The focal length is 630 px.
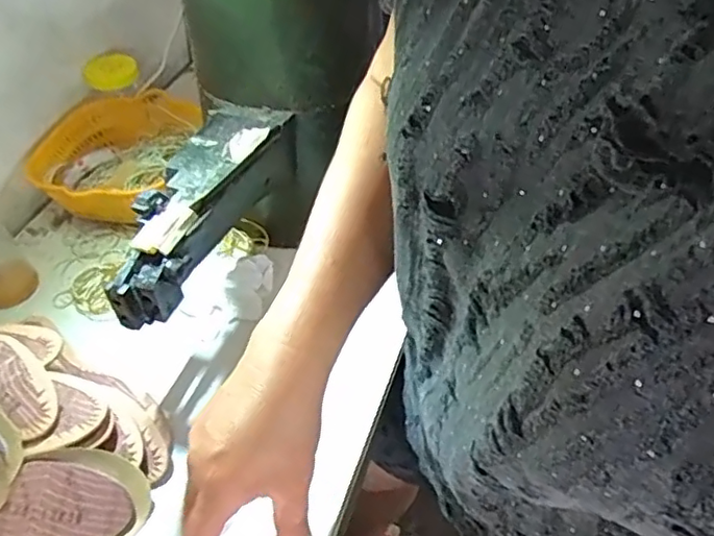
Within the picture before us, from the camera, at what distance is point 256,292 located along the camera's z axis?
709mm

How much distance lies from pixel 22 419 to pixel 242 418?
0.30 meters

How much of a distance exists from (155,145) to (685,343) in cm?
78.4

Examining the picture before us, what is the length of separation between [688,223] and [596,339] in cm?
4.0

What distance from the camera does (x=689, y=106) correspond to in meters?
0.16

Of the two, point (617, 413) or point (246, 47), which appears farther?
point (246, 47)

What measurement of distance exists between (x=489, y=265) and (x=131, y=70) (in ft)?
2.60

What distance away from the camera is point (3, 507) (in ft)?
1.68

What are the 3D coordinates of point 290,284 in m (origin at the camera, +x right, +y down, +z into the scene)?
(-0.042, 0.010, 0.397)

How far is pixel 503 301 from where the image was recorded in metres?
0.24

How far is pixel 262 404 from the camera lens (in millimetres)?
349

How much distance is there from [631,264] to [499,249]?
6.9 cm

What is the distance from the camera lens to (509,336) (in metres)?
0.24

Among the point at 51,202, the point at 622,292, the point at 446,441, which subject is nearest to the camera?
the point at 622,292

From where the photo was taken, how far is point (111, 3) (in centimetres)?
91.8

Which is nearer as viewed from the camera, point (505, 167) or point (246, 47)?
point (505, 167)

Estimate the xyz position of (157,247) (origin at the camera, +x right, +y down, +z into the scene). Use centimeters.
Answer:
(-16.5, -1.7, 52.2)

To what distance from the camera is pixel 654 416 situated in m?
0.16

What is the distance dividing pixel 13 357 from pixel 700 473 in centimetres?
56.1

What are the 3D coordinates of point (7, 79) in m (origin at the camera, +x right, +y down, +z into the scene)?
(-0.460, -0.247, 0.838)

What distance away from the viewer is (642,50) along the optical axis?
0.18 metres

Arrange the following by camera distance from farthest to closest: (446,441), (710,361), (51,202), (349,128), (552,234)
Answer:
1. (51,202)
2. (349,128)
3. (446,441)
4. (552,234)
5. (710,361)
